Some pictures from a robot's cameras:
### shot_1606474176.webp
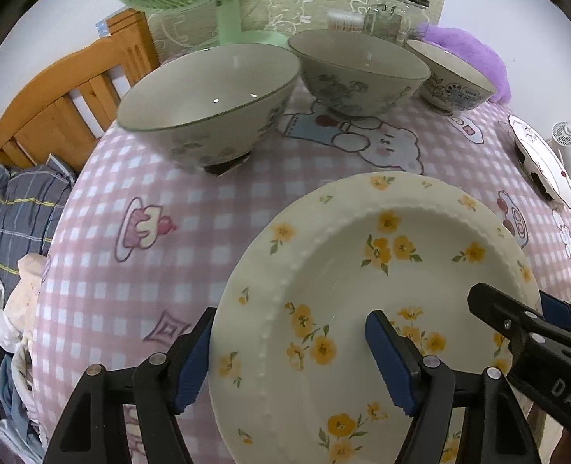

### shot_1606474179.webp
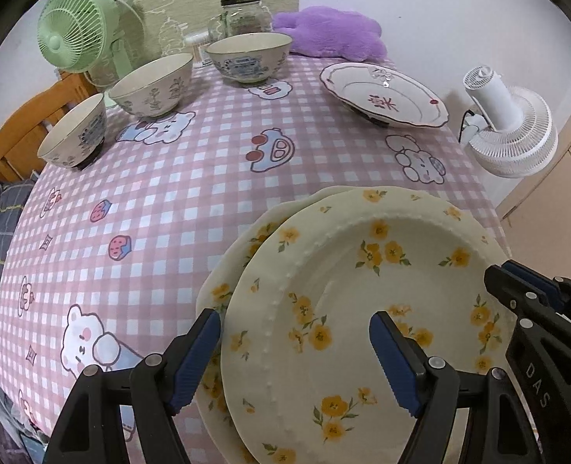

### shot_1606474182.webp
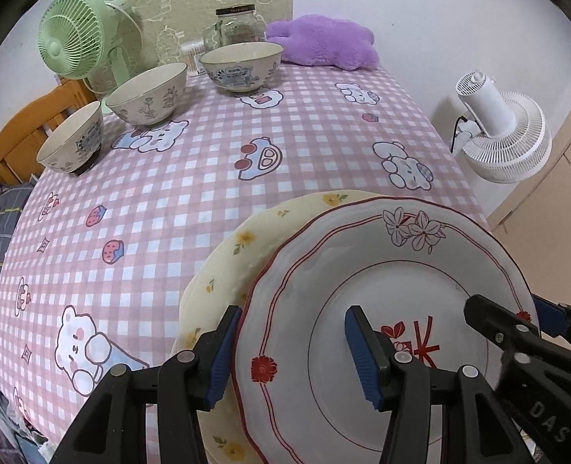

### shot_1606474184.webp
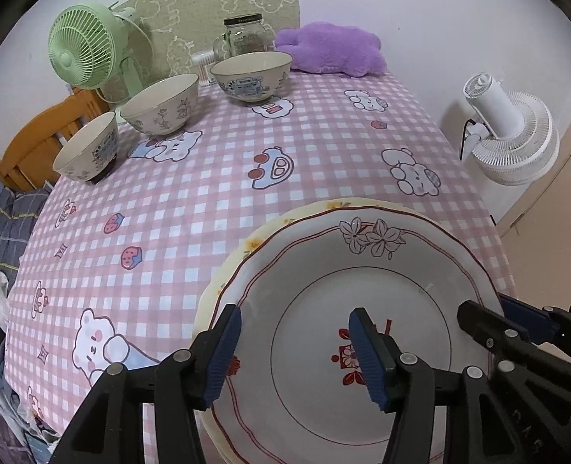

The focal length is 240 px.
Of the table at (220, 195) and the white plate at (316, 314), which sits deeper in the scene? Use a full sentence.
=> Between the table at (220, 195) and the white plate at (316, 314), the object deeper in the scene is the table.
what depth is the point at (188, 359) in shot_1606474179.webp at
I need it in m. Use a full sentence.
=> Relative to the camera, the point at (188, 359) in shot_1606474179.webp sits at a depth of 0.072 meters.
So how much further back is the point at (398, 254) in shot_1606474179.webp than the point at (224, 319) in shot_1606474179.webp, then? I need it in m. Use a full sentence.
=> The depth of the point at (398, 254) in shot_1606474179.webp exceeds that of the point at (224, 319) in shot_1606474179.webp by 0.032 meters.
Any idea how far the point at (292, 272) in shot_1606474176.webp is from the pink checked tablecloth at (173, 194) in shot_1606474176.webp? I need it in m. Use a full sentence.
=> The distance separating the point at (292, 272) in shot_1606474176.webp and the pink checked tablecloth at (173, 194) in shot_1606474176.webp is roughly 0.118 meters.
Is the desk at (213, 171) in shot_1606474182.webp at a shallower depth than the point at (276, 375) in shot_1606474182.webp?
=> No.
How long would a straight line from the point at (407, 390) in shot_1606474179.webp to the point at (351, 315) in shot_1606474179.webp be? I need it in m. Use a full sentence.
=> The point at (351, 315) in shot_1606474179.webp lies at a distance from the point at (407, 390) in shot_1606474179.webp of about 0.074 meters.
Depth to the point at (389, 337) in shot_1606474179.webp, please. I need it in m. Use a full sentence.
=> The distance between the lens and the point at (389, 337) in shot_1606474179.webp is 0.083 meters.
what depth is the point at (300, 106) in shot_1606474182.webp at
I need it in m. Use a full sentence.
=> From where the picture was taken, the point at (300, 106) in shot_1606474182.webp is about 0.296 meters away.
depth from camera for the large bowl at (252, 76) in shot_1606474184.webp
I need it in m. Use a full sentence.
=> The scene depth at the large bowl at (252, 76) in shot_1606474184.webp is 0.265 meters.
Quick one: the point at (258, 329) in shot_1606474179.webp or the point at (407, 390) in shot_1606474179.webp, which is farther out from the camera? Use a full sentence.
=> Comparing the point at (407, 390) in shot_1606474179.webp with the point at (258, 329) in shot_1606474179.webp, the object at greater depth is the point at (258, 329) in shot_1606474179.webp.
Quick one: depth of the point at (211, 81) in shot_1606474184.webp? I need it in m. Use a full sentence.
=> The point at (211, 81) in shot_1606474184.webp is at a depth of 0.405 meters.
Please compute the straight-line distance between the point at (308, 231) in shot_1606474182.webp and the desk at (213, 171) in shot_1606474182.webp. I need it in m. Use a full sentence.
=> The 3D distance between the point at (308, 231) in shot_1606474182.webp and the desk at (213, 171) in shot_1606474182.webp comes to 0.149 meters.
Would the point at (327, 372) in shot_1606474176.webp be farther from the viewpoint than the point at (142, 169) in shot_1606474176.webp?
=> No.
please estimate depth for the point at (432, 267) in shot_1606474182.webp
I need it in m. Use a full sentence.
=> The camera sees the point at (432, 267) in shot_1606474182.webp at a depth of 0.128 meters.
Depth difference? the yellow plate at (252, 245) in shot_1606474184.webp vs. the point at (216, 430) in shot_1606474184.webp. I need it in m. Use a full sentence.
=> Relative to the point at (216, 430) in shot_1606474184.webp, the yellow plate at (252, 245) in shot_1606474184.webp is further back by 0.060 meters.
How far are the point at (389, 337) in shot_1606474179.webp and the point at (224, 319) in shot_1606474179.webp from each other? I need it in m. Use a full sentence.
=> The point at (389, 337) in shot_1606474179.webp and the point at (224, 319) in shot_1606474179.webp are 0.076 meters apart.
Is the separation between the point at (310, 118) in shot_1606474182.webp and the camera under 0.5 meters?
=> Yes.
